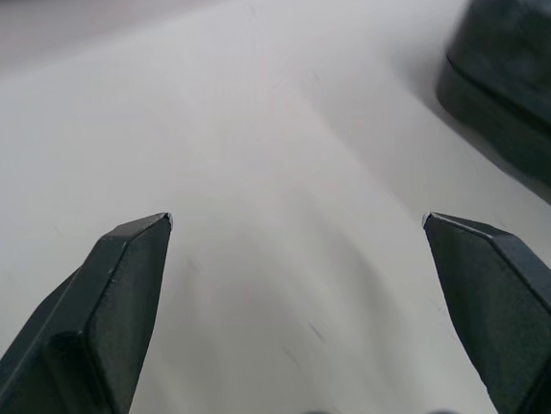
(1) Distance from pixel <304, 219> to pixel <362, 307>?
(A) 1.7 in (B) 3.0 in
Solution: A
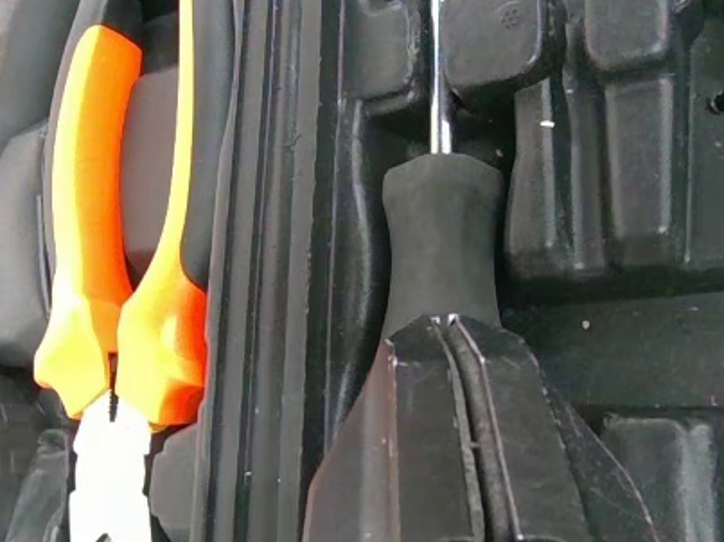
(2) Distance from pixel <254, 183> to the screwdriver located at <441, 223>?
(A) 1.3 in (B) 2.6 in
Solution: A
